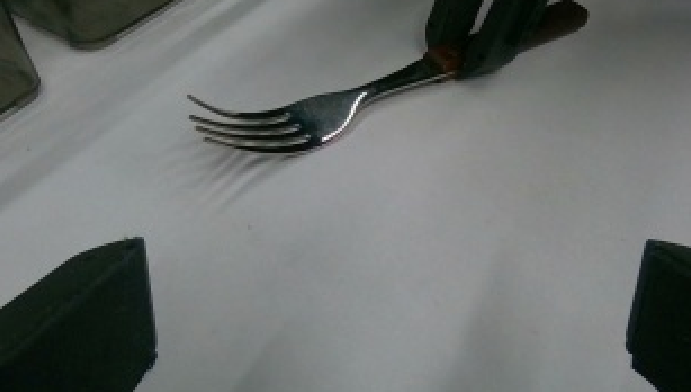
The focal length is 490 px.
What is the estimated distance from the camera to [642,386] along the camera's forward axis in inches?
5.20

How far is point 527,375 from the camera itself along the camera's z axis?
0.13 meters

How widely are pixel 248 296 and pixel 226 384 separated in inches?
1.00

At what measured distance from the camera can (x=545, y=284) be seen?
5.92 inches

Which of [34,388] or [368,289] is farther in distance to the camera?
[368,289]

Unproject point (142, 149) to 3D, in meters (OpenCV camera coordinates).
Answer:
(-0.070, -0.016, 0.169)

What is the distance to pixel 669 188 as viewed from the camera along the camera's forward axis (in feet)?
0.60

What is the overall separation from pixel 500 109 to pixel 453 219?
0.215 feet

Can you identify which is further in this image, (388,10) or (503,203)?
(388,10)

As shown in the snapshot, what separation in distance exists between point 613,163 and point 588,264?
0.05 metres

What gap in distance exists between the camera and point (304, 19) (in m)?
0.23

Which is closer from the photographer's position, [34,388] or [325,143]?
[34,388]

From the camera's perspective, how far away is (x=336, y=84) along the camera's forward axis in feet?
0.67

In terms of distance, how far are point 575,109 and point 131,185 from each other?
0.18 meters

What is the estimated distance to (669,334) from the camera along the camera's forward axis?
66 millimetres

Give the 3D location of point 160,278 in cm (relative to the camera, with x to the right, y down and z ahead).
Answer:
(-5.3, 2.4, 13.8)

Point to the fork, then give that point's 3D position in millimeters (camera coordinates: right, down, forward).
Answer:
(286, 122), at (-21, -27, 181)

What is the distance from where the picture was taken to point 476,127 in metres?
0.20
